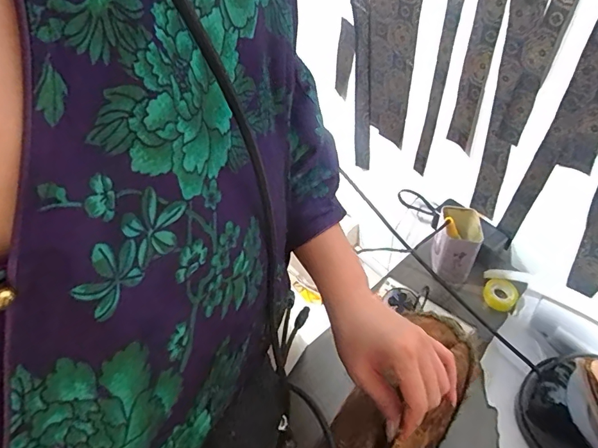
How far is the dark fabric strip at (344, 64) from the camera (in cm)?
87.8
